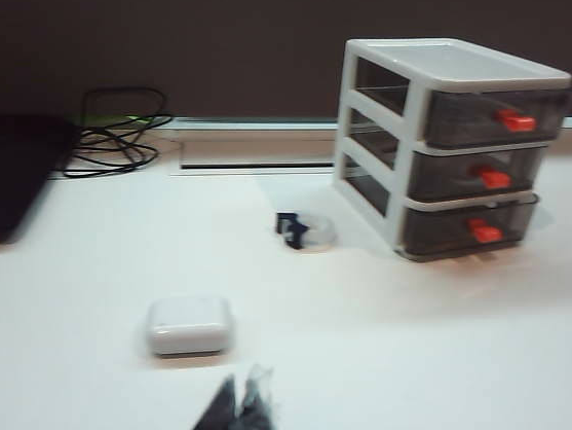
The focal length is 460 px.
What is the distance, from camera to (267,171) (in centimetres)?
56.7

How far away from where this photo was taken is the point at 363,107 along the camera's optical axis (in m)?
0.450

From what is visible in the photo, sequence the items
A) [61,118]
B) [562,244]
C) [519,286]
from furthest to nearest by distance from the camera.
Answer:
[61,118] > [562,244] > [519,286]

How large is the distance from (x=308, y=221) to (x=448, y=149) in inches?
5.69

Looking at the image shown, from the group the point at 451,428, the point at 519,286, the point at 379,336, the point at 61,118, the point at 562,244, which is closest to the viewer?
the point at 451,428

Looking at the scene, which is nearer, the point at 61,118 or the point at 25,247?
the point at 25,247

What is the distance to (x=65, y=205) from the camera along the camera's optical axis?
470mm

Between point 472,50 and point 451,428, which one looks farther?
point 472,50

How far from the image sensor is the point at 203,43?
621 mm

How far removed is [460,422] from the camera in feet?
0.902

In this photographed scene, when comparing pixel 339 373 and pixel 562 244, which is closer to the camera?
pixel 339 373

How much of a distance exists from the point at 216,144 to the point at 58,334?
14.48 inches

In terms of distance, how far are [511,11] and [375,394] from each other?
59.0 centimetres

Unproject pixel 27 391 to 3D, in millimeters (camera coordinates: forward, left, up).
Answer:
(277, 152, -104)

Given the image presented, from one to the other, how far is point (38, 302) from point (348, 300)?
0.757 feet

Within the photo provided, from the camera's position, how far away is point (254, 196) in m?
0.508

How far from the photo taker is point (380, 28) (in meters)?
0.637

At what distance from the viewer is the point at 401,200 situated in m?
0.403

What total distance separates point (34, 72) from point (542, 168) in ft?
2.231

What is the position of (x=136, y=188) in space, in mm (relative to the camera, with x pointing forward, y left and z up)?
(508, 163, 29)

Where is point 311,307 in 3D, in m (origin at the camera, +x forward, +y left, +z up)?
(0.355, -0.020, -0.070)

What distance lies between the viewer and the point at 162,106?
65.6cm

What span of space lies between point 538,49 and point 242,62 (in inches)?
16.95
